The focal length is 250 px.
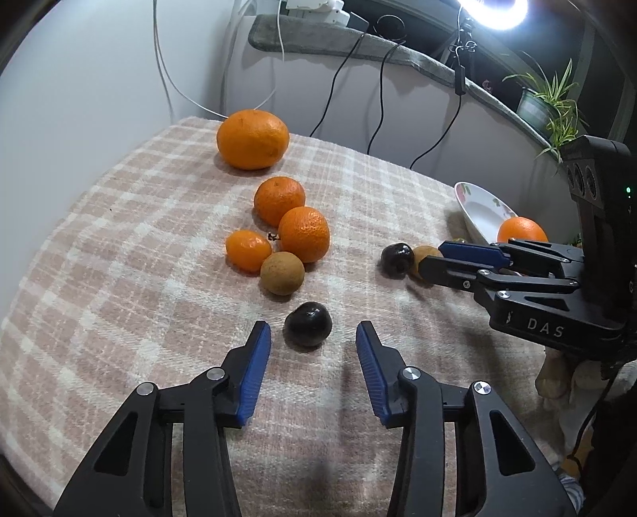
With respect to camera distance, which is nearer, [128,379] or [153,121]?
[128,379]

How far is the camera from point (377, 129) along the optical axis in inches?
17.56

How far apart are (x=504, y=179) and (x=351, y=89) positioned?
0.447 m

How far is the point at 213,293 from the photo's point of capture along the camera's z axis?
0.133 meters

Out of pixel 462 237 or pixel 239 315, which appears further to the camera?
pixel 462 237

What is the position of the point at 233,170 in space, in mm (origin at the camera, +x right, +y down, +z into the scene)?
(-80, -94, 223)

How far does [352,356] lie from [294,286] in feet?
0.169

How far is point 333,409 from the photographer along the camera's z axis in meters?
0.107

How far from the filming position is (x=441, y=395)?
66 mm

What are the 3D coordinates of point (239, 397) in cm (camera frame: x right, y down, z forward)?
(-2.3, 4.1, 6.6)

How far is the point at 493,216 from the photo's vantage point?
0.283 meters

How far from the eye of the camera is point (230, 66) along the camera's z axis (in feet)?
1.169

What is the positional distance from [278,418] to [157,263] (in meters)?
0.117

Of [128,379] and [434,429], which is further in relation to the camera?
[128,379]

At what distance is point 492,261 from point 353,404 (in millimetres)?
138

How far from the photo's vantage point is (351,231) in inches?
7.96

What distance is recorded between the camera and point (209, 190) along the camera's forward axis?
195 mm

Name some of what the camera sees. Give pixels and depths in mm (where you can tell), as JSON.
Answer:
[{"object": "small dark fruit", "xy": [307, 323], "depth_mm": 116}, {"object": "potted plant", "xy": [549, 100]}, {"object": "big orange", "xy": [253, 139], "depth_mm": 195}]
